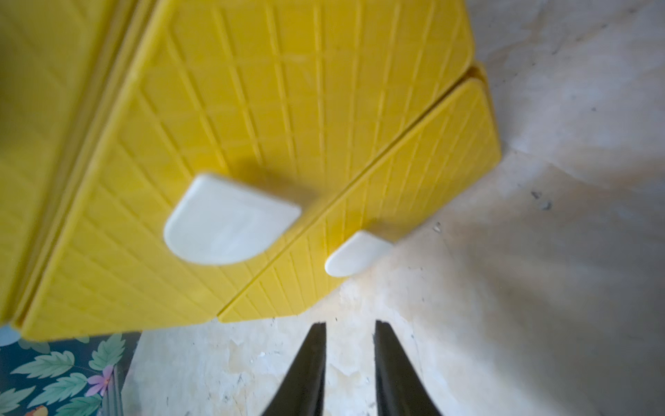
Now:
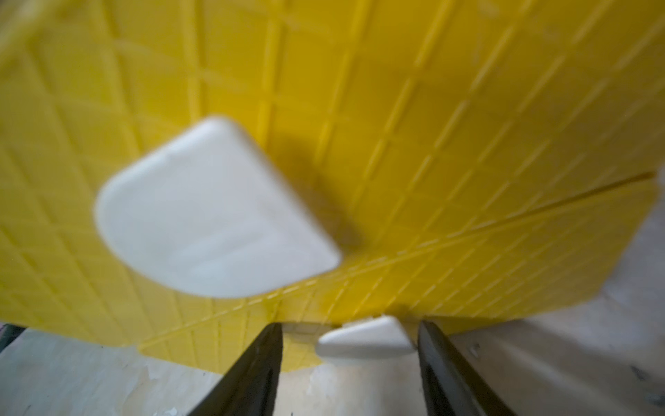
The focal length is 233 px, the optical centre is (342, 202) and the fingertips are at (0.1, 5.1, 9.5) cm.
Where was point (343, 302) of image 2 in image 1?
[330, 235]
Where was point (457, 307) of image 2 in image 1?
[408, 205]
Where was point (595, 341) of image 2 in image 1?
[509, 186]
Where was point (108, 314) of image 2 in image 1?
[190, 301]
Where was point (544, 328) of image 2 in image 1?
[478, 192]
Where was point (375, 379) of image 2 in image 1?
[380, 274]
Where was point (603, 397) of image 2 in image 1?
[516, 220]
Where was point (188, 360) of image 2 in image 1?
[254, 315]
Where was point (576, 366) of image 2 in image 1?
[499, 208]
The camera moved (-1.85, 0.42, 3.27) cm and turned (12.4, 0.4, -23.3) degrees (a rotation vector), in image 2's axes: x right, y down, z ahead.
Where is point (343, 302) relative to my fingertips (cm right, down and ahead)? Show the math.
Same point in image 1: (330, 235)
Lens distortion: small
Without the rotation = (330, 235) rotated by (-12.4, -0.4, 23.3) degrees = (304, 279)
Disparity in x = 304 − 343 = -39 px
Pixels from centre = 304 − 342 = -38 px
Depth = (focal length × move right − pixels from centre × move ahead) / disparity = (233 × (-1.85) − (-38) × 3.27) / (-39) = (-431.05 − (-124.26)) / (-39) = -306.79 / (-39) = 7.9 cm
Right of the camera ≈ 0.0 cm
Down from the camera ≈ 3.2 cm
From the fingertips = (right, down, depth) − fingertips = (0.0, 3.2, 7.9) − (0.1, 5.1, 9.5) = (-0.1, -1.9, -1.6) cm
Is that point where the fingertips would close? no
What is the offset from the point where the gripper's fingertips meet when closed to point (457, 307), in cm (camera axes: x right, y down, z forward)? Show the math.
Same point in image 1: (408, 205)
Lens distortion: small
Without the rotation = (408, 205) rotated by (-12.4, -0.4, 23.3) degrees = (392, 282)
Disparity in x = 392 − 457 = -65 px
Pixels from centre = 392 − 342 = 50 px
Depth = (focal length × move right − pixels from centre × move ahead) / disparity = (233 × (-1.85) − 50 × 3.27) / (-65) = (-431.05 − 163.5) / (-65) = -594.55 / (-65) = 9.1 cm
Right of the camera ≈ 4.5 cm
Down from the camera ≈ 3.8 cm
From the fingertips = (right, down, depth) − fingertips = (4.5, 3.8, 9.1) − (0.1, 5.1, 9.5) = (4.4, -1.3, -0.4) cm
Is that point where the fingertips would close? maybe
